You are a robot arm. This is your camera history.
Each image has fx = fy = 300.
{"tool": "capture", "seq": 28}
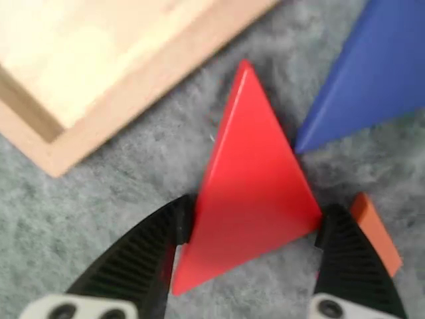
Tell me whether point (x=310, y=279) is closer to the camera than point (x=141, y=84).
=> no
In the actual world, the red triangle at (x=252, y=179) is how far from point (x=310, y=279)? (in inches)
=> 2.5 inches
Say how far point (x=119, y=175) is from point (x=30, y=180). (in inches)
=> 1.4 inches
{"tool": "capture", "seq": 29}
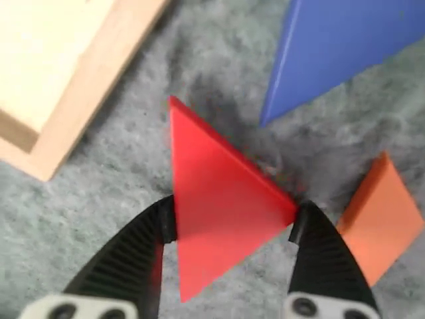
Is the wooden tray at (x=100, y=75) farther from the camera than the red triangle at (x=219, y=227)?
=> no
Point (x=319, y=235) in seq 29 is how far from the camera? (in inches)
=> 4.0 inches
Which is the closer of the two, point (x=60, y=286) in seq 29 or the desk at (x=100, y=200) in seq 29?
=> the desk at (x=100, y=200) in seq 29
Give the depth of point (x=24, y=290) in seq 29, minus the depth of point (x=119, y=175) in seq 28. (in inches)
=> 2.6 inches
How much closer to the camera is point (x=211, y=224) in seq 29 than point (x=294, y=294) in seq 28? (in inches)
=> 1.0 inches
